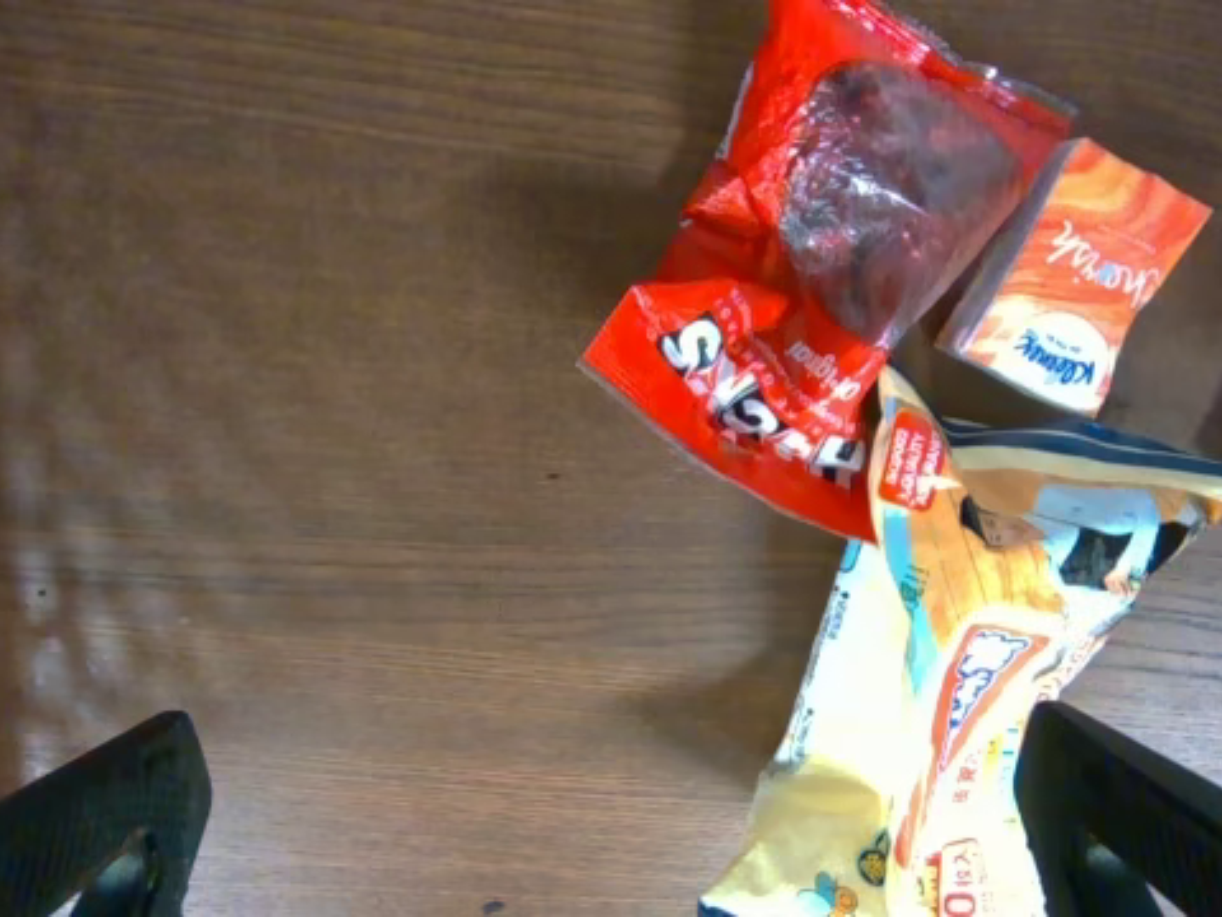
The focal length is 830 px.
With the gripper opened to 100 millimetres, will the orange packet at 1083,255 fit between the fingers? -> yes
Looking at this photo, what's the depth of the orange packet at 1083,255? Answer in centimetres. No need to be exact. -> 26 centimetres
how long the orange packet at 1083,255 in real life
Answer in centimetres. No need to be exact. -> 7 centimetres
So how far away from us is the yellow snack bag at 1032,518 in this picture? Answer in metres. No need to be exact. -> 0.24 metres
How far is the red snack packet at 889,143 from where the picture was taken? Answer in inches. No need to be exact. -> 9 inches
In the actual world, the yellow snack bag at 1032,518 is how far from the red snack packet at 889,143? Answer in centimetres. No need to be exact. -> 12 centimetres
